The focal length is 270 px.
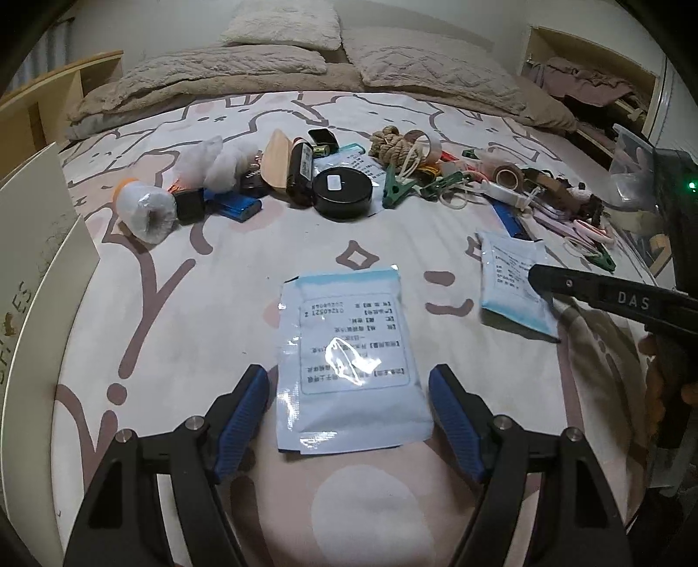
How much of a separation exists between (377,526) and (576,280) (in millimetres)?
186

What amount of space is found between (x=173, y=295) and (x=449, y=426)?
0.163 meters

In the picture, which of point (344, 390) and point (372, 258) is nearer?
point (344, 390)

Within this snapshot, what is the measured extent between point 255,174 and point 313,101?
1.181ft

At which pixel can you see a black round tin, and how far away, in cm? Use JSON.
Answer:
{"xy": [343, 191], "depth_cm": 19.4}

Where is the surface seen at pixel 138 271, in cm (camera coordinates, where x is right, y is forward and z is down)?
(-15.1, 15.2, -2.1)

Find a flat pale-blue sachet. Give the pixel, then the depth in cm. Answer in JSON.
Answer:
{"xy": [349, 358], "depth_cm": 12.4}

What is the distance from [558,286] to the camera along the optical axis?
0.476ft

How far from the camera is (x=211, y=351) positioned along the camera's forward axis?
0.123 metres

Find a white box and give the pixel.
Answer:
[39, 244]

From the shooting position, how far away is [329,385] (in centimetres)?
11.5

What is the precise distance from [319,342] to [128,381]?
4.32 inches

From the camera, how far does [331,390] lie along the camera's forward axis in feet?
0.371

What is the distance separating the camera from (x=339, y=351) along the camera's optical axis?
12.6 centimetres

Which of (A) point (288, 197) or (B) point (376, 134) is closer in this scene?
(A) point (288, 197)

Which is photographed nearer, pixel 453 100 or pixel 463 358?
pixel 463 358

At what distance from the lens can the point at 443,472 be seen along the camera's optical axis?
0.093 metres

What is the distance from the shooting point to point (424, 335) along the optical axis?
5.46 inches

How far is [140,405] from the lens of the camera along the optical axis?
97 millimetres

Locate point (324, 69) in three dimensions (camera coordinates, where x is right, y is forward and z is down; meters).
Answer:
(-0.060, 0.532, -0.632)
